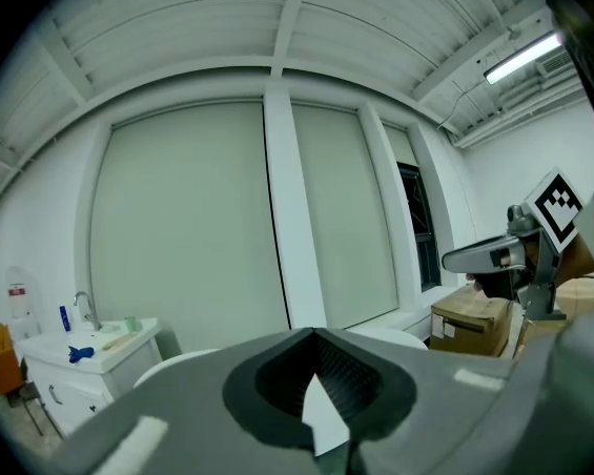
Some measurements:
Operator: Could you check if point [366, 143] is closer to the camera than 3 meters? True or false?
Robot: True
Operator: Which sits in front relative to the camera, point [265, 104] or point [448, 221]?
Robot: Point [265, 104]
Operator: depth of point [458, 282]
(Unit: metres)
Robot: Approximately 1.183 meters
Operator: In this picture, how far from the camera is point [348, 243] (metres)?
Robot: Approximately 1.160 meters
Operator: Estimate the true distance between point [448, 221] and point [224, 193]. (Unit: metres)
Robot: Approximately 2.124 meters
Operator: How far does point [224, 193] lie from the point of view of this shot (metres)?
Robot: Approximately 1.011 meters
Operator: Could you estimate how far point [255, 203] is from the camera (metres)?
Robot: Approximately 1.047 meters
